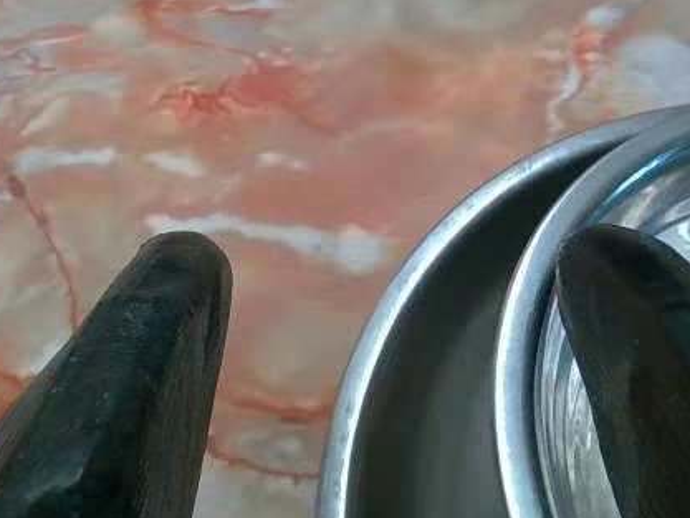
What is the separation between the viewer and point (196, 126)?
9.02 inches

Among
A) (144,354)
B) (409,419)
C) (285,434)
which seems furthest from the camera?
(285,434)

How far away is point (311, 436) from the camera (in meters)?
0.16

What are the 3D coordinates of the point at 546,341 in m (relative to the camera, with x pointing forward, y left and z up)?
(0.112, -0.034, -0.014)

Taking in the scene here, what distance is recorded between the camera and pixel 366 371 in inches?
5.24

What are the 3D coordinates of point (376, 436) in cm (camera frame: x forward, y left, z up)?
(12.9, -0.6, -3.4)

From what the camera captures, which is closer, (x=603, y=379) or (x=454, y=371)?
(x=603, y=379)

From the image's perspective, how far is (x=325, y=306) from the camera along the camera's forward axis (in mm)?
179

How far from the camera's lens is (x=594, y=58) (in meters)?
0.23

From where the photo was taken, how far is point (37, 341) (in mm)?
185

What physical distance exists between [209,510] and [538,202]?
102 mm

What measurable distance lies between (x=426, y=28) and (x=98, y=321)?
204 mm

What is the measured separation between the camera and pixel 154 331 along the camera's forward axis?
2.87 inches

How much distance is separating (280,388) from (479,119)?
0.355 ft

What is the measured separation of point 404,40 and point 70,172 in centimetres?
12.7

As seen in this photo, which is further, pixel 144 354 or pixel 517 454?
pixel 517 454

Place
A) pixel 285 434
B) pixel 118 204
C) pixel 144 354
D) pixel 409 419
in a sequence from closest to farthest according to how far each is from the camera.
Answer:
1. pixel 144 354
2. pixel 409 419
3. pixel 285 434
4. pixel 118 204

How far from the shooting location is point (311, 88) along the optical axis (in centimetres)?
23.4

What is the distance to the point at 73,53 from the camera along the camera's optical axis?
0.871ft

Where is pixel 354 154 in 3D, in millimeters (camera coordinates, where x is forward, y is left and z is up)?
(212, -3, 33)

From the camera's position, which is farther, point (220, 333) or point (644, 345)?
point (220, 333)

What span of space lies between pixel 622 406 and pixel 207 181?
15.7 centimetres

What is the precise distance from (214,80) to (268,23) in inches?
1.44
